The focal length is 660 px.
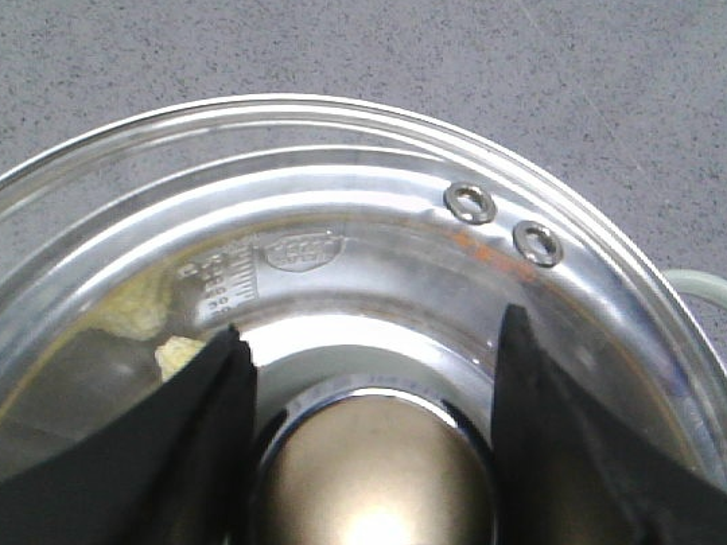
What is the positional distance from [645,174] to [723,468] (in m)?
0.258

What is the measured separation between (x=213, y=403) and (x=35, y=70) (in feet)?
1.158

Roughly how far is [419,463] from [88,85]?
35.1 cm

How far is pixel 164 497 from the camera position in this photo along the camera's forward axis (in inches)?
3.08

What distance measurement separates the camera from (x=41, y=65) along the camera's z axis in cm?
38.1

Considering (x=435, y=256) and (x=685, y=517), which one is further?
(x=435, y=256)

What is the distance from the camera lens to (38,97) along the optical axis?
37.2cm

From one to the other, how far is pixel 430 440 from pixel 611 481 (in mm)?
31

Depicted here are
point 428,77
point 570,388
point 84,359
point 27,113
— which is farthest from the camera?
point 428,77

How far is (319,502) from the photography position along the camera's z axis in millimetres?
97

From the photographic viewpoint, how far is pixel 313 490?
0.320 feet

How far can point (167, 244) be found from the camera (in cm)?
15.7

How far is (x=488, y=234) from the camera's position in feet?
0.536

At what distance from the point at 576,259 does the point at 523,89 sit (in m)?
0.273

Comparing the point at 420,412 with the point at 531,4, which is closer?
the point at 420,412

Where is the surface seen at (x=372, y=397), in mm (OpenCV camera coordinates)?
(1, 19, 103)

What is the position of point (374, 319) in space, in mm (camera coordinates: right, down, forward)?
(3, 12, 171)

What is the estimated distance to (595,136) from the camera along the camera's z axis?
15.74 inches

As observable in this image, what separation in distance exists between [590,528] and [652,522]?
0.043 feet

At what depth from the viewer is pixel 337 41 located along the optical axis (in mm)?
411

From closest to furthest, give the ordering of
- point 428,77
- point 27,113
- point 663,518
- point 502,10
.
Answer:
point 663,518 < point 27,113 < point 428,77 < point 502,10

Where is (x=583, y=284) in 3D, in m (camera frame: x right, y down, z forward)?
(0.056, 0.003, 0.166)

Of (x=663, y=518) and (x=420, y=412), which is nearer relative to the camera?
(x=663, y=518)
